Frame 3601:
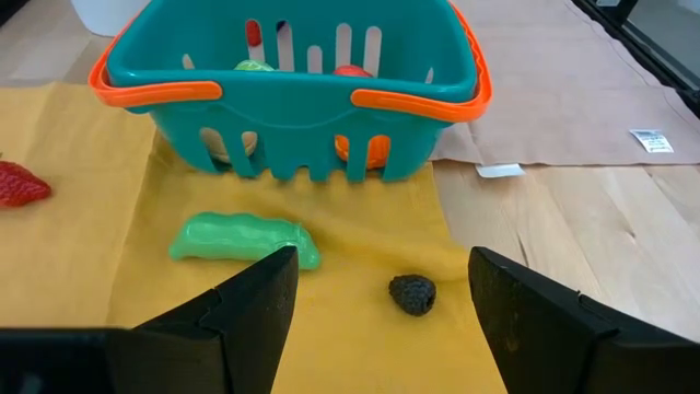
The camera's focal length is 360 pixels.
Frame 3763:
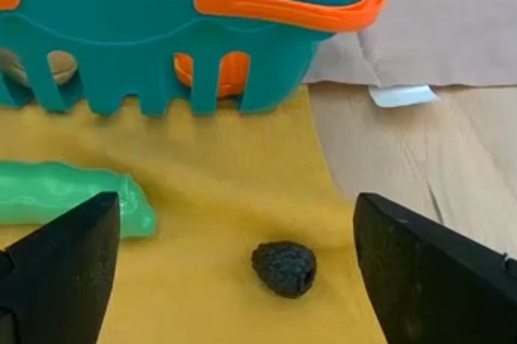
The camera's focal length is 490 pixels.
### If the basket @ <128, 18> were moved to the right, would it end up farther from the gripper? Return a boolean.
False

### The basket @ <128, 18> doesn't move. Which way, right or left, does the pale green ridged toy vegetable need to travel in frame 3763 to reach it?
Right

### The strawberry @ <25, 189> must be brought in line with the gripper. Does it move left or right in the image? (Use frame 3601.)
Right

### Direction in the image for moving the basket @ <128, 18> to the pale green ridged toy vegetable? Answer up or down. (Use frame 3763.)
Down

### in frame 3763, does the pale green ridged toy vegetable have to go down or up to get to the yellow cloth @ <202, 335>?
Down

